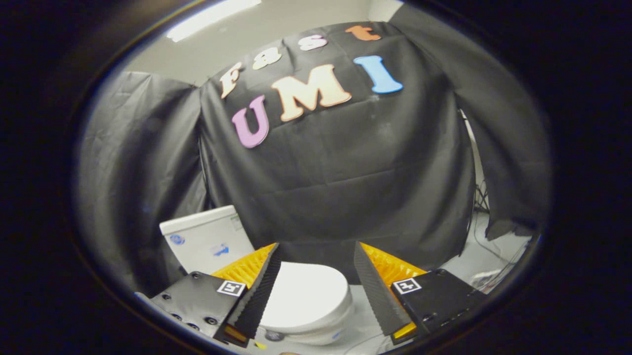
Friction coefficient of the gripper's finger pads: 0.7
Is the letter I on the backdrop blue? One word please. Yes
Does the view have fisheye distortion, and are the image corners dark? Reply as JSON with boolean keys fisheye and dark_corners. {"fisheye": true, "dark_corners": true}
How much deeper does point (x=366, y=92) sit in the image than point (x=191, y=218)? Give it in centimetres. Just about 16 centimetres.
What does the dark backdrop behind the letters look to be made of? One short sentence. It looks like black fabric with visible creases.
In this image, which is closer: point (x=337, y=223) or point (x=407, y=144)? Point (x=407, y=144), it seems.
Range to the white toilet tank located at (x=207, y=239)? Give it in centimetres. 45 centimetres.
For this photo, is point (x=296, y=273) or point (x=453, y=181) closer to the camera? Point (x=296, y=273) is in front.
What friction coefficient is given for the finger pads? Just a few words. 0.7, no unit
